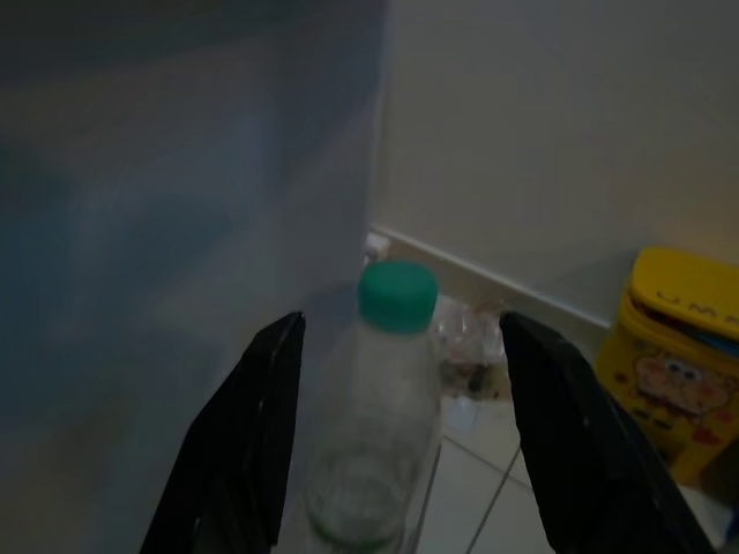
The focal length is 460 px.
Query: I'm checking: point column 514, row 472 further than 290 mm from the camera?
Result: Yep
Query: Who's closer to the camera, point column 446, row 492 or point column 524, row 426?
Result: Point column 524, row 426
Query: How far is point column 722, row 367 from where the picture was taken? (in millimetres) A rough figure will do.
Result: 598 mm
Query: How far back from the lens is point column 439, row 521? (in millimetres) A rough figure will do.
Result: 631 mm
Query: Where along the depth axis is point column 703, row 312, counting from the camera? (in millimetres) A rough figure will do.
Result: 601 mm
Query: Straight-line distance, point column 724, row 367 to point column 514, row 472? (in millimetres) A rough figure will do.
Result: 319 mm
Query: How far off is point column 724, row 367 from whoever took this picture? (in millimetres) A rough figure will do.
Result: 597 mm
Query: How distant is point column 703, row 312 from point column 446, row 492? (in millimetres) A rough figure will do.
Result: 427 mm
